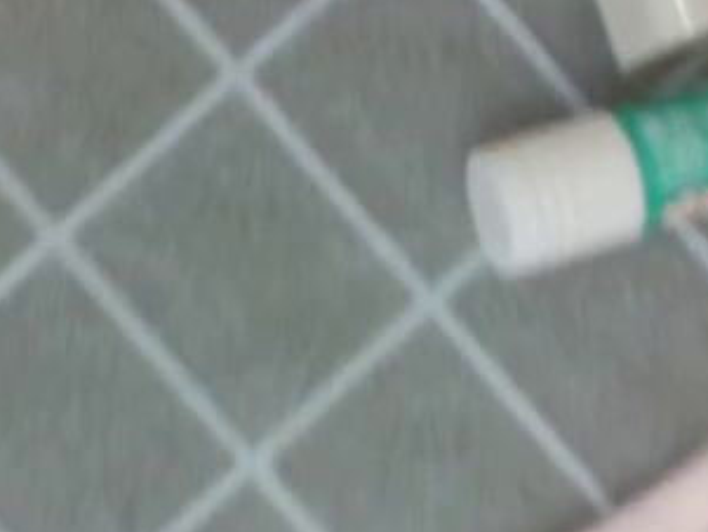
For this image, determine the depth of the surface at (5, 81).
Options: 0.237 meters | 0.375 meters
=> 0.237 meters
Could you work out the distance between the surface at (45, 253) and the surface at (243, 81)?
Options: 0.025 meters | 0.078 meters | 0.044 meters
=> 0.044 meters
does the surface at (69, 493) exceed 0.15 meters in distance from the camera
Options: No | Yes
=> Yes
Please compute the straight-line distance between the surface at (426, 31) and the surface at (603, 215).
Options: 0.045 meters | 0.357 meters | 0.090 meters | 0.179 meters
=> 0.045 meters
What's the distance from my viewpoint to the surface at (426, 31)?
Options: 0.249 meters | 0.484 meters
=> 0.249 meters
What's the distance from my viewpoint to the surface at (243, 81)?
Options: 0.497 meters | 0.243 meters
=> 0.243 meters
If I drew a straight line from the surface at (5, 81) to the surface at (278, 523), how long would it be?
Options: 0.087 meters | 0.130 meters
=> 0.087 meters
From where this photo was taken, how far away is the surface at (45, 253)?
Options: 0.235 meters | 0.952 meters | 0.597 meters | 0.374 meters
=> 0.235 meters
